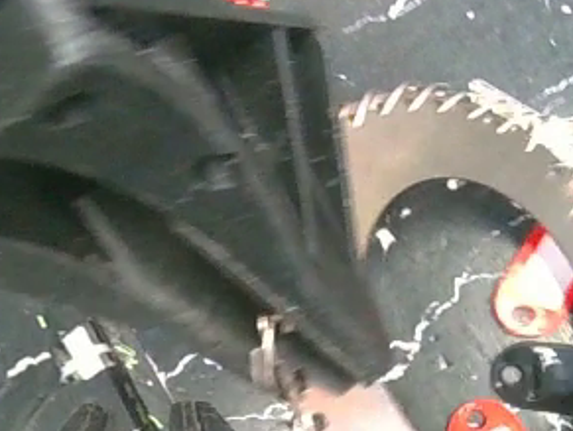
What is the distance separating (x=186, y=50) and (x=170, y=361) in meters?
0.176

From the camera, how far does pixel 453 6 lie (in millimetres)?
291

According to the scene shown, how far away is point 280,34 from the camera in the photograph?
161 millimetres

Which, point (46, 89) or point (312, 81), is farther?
point (312, 81)

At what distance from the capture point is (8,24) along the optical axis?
0.301 feet

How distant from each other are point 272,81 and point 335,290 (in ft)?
0.148

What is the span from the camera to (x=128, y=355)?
0.964 feet

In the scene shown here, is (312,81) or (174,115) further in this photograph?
(312,81)

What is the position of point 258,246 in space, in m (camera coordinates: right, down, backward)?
(-0.005, 0.006, -0.143)

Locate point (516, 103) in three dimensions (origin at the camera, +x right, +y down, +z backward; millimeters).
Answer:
(74, -36, -277)

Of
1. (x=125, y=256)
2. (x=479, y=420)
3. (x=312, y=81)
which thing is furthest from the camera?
(x=479, y=420)

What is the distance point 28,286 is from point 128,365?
0.160 metres

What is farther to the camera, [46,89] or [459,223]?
[459,223]

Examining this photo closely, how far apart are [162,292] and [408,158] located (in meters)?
0.127

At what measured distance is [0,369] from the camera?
0.305 m

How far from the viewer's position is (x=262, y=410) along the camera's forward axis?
10.82 inches

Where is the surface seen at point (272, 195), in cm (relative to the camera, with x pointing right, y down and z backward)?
(-0.3, -0.3, -14.1)

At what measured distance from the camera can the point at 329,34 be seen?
29.9cm

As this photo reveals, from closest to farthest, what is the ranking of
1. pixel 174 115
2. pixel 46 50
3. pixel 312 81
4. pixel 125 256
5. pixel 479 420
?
pixel 46 50 → pixel 174 115 → pixel 125 256 → pixel 312 81 → pixel 479 420

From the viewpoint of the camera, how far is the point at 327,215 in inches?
7.10

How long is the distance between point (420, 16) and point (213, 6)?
0.173 meters

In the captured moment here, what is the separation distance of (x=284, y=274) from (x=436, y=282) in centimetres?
13.2

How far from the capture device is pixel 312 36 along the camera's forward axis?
178mm
